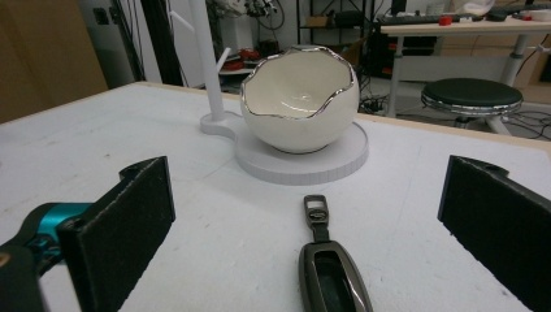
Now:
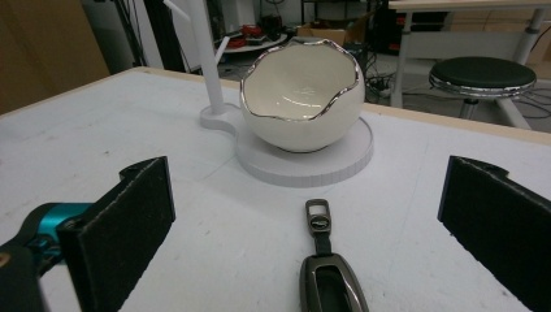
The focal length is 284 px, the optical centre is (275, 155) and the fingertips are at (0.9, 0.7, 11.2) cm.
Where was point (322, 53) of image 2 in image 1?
[319, 60]
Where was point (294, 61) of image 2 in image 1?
[292, 68]
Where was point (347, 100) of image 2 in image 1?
[342, 103]
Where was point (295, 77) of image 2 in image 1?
[293, 83]
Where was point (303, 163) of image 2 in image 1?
[301, 162]
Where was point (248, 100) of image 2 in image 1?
[248, 101]
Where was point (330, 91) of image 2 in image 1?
[326, 97]
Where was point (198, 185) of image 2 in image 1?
[197, 183]
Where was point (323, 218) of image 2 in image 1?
[321, 210]
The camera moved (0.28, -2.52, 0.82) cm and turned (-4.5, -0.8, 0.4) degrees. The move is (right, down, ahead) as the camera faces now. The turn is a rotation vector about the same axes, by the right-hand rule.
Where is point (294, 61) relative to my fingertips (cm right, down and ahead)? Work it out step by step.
In image 1: (292, 68)
Lens distortion: small
With the camera's turn undone = (292, 68) rotated by (4.5, 0.8, -0.4) degrees = (296, 43)
Parallax in y = 43 − 61 = -18 px
Pixels from centre = 43 − 155 = -112 px
Depth = (focal length × move down − pixels from centre × move ahead) ÷ parallax = (284 × (-2.52) − (-112) × 0.82) ÷ (-18) = (-715.68 − (-91.84)) ÷ (-18) = -623.84 ÷ (-18) = 34.7 cm
Right of the camera = (x − centre x) × depth ÷ focal length = (294 − 275) × 34.7 ÷ 284 = 2.3 cm
Down from the camera = (y − centre y) × depth ÷ focal length = (61 − 155) × 34.7 ÷ 284 = -11.5 cm
Offset = (right, down, depth) − fingertips = (2.3, -11.5, 34.7) − (0.9, 0.7, 11.2) = (1.4, -12.2, 23.5) cm
Is that point where the fingertips would close? no
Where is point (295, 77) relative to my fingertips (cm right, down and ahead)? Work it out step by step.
In image 1: (293, 83)
Lens distortion: small
With the camera's turn undone = (293, 83) rotated by (4.5, 0.8, -0.4) degrees = (297, 59)
Parallax in y = 59 − 77 = -18 px
Pixels from centre = 59 − 155 = -96 px
Depth = (focal length × move down − pixels from centre × move ahead) ÷ parallax = (284 × (-2.52) − (-96) × 0.82) ÷ (-18) = (-715.68 − (-78.72)) ÷ (-18) = -636.96 ÷ (-18) = 35.4 cm
Right of the camera = (x − centre x) × depth ÷ focal length = (295 − 275) × 35.4 ÷ 284 = 2.5 cm
Down from the camera = (y − centre y) × depth ÷ focal length = (77 − 155) × 35.4 ÷ 284 = -9.7 cm
Offset = (right, down, depth) − fingertips = (2.5, -9.7, 35.4) − (0.9, 0.7, 11.2) = (1.6, -10.4, 24.2) cm
Is that point where the fingertips would close? no
